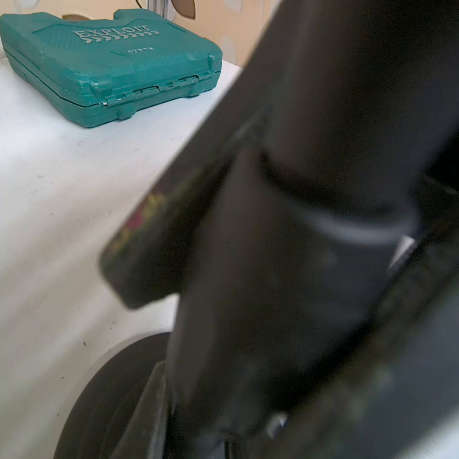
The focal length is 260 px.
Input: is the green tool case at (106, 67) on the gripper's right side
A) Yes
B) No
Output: B
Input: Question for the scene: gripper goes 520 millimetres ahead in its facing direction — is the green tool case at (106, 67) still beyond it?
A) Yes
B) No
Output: B
